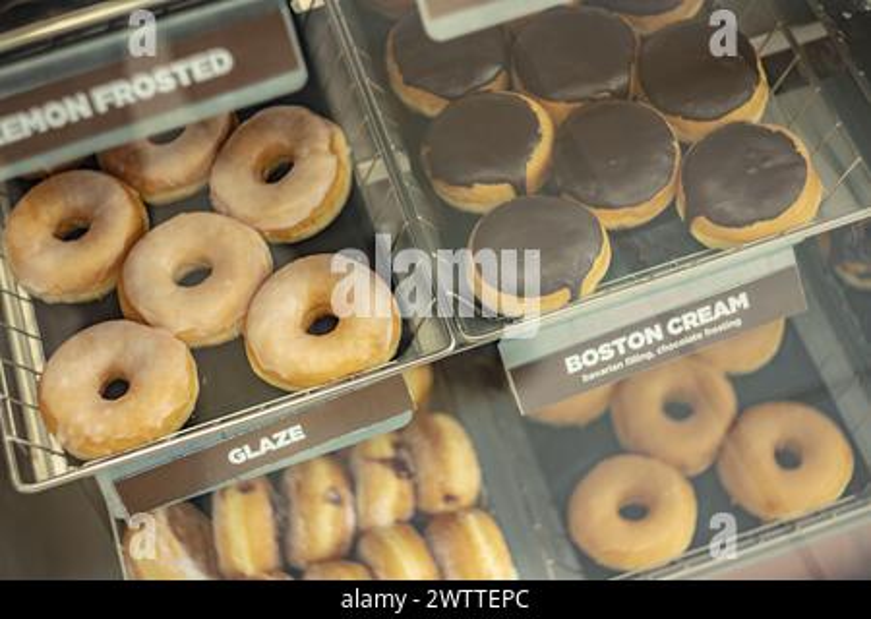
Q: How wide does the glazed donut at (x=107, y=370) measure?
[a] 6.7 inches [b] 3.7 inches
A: [b]
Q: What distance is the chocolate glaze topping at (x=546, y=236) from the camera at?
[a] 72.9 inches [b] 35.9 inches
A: [b]
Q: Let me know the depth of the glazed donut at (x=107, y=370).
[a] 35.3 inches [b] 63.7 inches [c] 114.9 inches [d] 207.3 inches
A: [a]
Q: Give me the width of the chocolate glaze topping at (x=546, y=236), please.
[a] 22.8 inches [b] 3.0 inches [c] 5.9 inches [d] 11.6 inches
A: [b]
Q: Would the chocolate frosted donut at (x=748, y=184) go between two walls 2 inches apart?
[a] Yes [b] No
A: [b]
